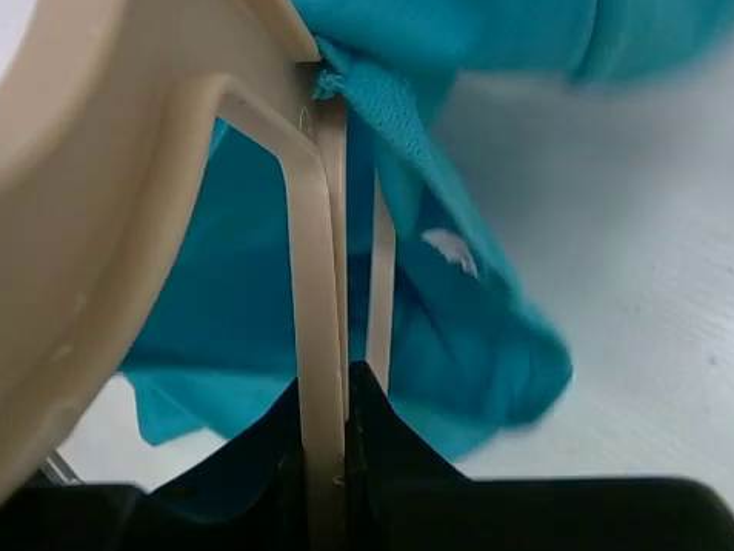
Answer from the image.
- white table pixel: column 665, row 307
